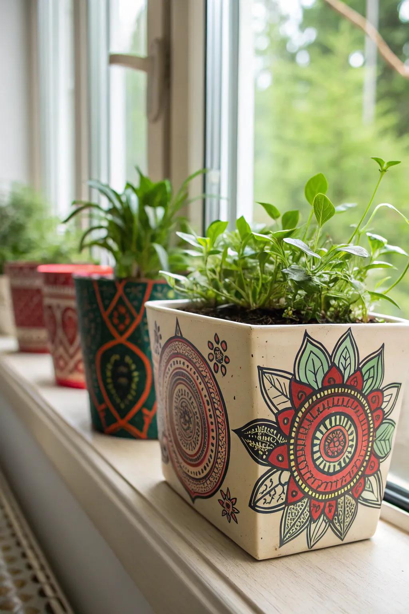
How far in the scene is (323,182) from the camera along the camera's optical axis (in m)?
0.42

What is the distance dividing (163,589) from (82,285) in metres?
0.36

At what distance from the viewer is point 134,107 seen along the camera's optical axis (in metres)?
1.16

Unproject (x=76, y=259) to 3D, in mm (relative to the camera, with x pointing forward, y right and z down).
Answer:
(1182, -281, -105)

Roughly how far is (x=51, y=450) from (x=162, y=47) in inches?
25.3

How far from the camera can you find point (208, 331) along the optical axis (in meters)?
0.40

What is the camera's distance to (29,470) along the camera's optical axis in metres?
0.93

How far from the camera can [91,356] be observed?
651 mm

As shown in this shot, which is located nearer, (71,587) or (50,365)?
(71,587)

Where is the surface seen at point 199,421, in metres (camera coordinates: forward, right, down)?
(0.43, 0.00, 0.09)

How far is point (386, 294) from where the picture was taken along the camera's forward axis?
0.57 m

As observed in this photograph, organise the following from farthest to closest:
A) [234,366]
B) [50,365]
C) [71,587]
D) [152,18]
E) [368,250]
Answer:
[50,365] → [152,18] → [71,587] → [368,250] → [234,366]

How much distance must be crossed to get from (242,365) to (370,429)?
0.11m

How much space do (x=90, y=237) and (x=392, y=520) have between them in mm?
1035

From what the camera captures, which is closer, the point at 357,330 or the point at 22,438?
the point at 357,330

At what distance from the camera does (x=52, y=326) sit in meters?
0.89

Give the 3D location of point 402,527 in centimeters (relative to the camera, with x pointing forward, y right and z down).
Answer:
(46, 17, 19)

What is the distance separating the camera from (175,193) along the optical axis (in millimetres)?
853

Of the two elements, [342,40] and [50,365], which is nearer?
[342,40]

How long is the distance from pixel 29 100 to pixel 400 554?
70.1 inches

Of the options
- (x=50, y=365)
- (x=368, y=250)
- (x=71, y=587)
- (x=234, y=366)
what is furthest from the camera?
(x=50, y=365)

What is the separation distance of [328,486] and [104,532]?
0.84 ft

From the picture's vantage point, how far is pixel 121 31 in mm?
1148
